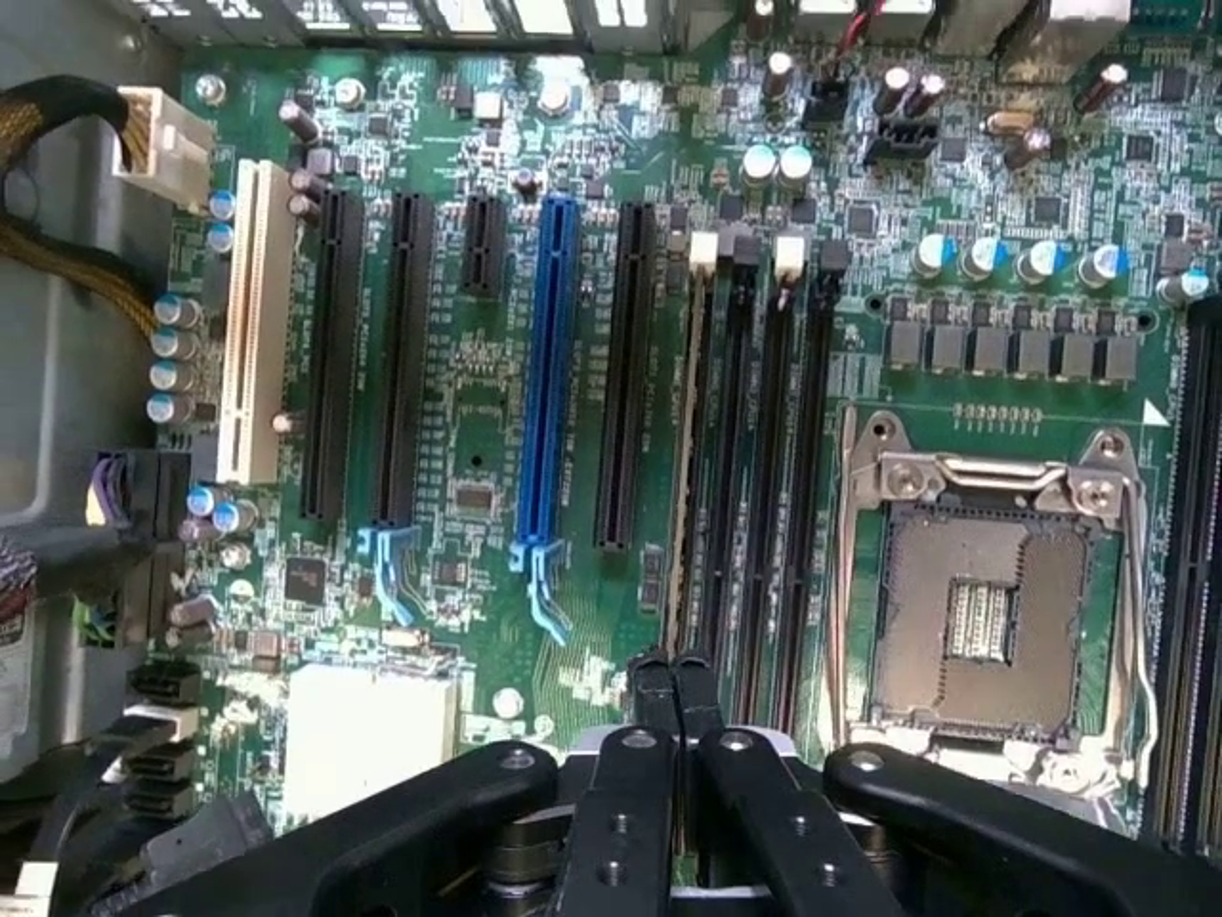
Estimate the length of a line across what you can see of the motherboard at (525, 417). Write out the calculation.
Actual size ≈ 27.0 cm
Endpoints: (153, 416), (1175, 421)
Size in pixels = sqrt((1175 - 153)^2 + (421 - 416)^2) = 1022 px
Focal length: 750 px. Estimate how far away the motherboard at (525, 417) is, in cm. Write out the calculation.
Depth = focal length * actual size / size in pixels = 750 * 27.0 / 1022 = 19.8 cm
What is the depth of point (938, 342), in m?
0.186
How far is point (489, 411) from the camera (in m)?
0.206
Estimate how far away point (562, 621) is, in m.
0.205
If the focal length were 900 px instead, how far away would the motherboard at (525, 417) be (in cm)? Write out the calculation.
Depth = focal length * actual size / size in pixels = 900 * 27.0 / 1022 = 23.8 cm
